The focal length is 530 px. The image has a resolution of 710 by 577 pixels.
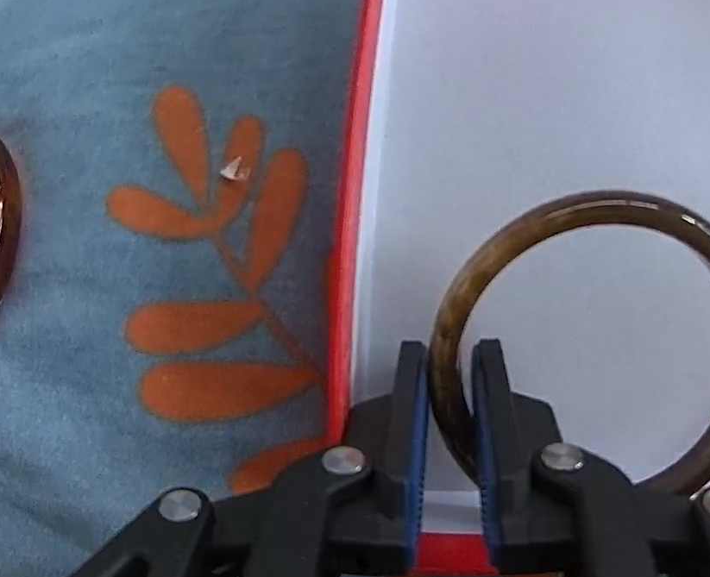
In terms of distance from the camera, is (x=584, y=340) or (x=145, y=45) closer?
(x=584, y=340)

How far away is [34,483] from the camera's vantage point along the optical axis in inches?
4.35

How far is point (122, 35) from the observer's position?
14.5cm

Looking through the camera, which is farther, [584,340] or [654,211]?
[584,340]

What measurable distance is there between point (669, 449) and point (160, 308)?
0.13m

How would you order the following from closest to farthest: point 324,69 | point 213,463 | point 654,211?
point 654,211 < point 213,463 < point 324,69

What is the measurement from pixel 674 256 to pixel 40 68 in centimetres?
19.9

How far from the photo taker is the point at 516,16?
13.7cm

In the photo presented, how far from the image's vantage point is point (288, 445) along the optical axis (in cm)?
11.5

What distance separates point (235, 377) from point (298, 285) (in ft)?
0.09

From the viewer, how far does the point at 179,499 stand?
0.07m

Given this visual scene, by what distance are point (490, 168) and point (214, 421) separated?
9.1 centimetres

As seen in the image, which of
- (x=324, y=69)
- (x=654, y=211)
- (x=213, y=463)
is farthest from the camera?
(x=324, y=69)

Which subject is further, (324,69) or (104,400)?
(324,69)

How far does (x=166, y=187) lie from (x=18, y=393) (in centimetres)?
6.8

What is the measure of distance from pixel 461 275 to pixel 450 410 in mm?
29

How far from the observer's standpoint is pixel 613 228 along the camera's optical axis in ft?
0.40

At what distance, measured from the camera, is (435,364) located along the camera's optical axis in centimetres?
11.0

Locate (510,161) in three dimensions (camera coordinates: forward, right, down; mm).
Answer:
(129, 40, -32)

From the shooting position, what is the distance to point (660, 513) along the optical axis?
6.7cm

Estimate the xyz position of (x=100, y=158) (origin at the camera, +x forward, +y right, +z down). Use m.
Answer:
(0.132, -0.072, -0.033)

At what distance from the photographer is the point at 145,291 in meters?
0.12

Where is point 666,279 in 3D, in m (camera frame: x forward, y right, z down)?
(0.118, 0.078, -0.001)
